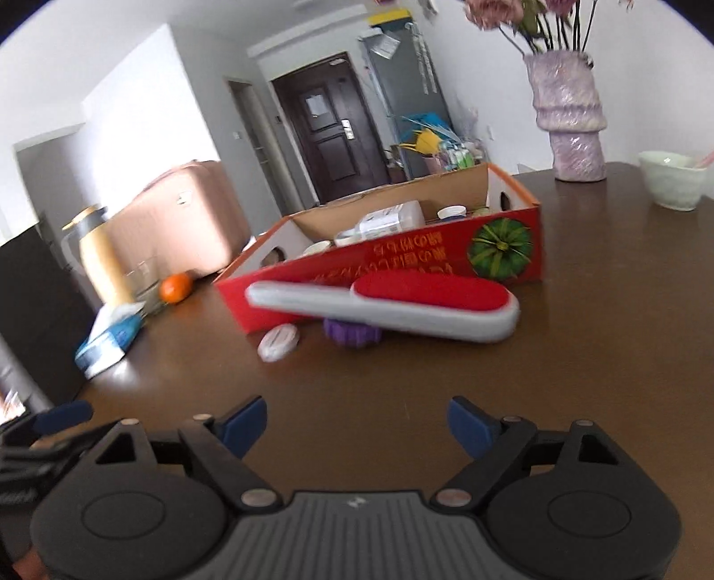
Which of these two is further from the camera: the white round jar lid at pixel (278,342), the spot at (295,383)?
the white round jar lid at pixel (278,342)
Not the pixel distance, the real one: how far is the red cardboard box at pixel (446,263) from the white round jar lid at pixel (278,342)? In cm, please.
about 16.9 cm
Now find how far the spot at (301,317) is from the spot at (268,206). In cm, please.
about 328.1 cm
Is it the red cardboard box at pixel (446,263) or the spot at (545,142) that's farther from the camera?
the spot at (545,142)
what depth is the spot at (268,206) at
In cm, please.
about 325.1 cm
